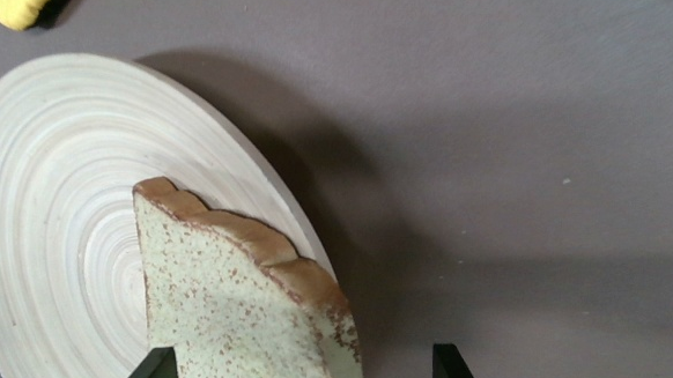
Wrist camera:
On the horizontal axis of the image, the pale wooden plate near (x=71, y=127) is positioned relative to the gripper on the left.
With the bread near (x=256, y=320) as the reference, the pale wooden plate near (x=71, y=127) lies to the left in the picture.
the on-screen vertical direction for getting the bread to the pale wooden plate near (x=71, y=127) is up
